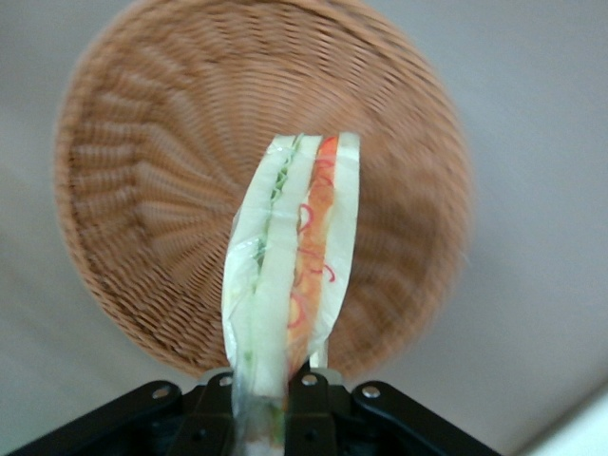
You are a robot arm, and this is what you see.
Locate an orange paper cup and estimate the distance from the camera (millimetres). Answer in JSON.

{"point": null, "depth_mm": null}

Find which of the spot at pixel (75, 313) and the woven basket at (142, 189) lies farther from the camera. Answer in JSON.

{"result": "spot at pixel (75, 313)"}

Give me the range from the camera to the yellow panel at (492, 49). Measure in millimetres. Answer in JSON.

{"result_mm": null}

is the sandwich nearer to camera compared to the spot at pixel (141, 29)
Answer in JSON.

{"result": true}

